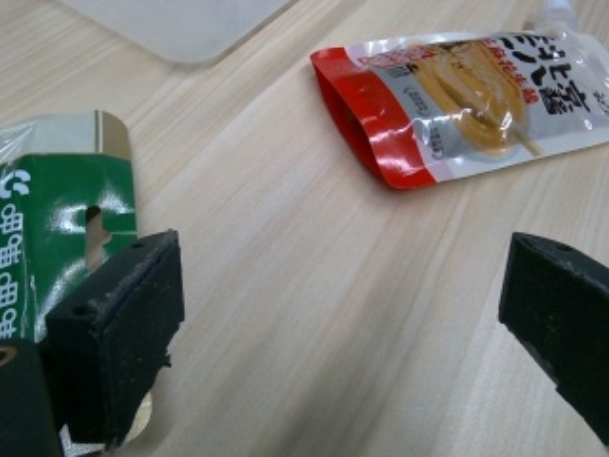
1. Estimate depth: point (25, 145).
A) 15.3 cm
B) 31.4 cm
A) 15.3 cm
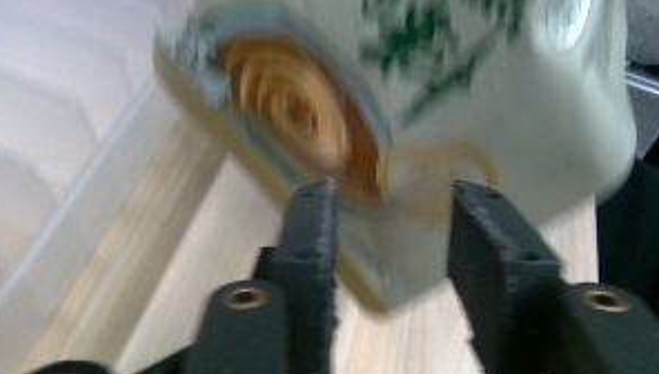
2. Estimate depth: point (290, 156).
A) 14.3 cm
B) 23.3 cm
A) 14.3 cm
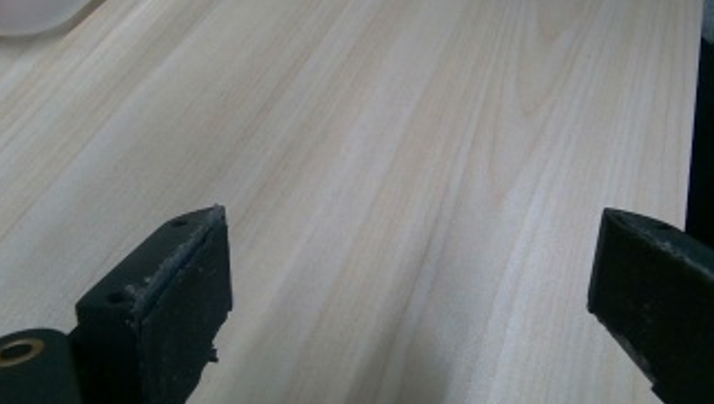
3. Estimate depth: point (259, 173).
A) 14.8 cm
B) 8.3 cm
A) 14.8 cm
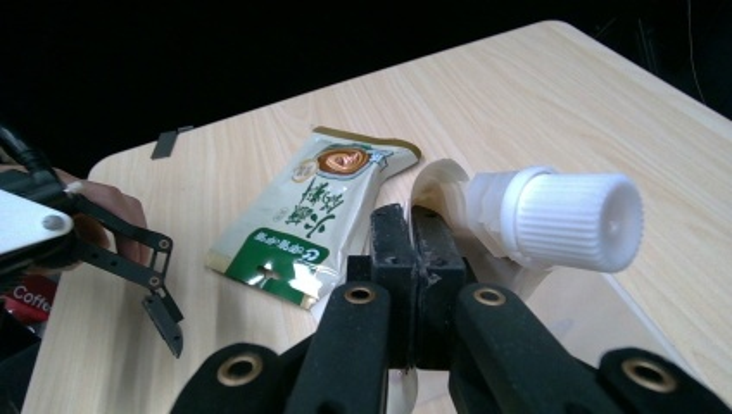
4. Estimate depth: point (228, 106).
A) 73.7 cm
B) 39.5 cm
A) 73.7 cm
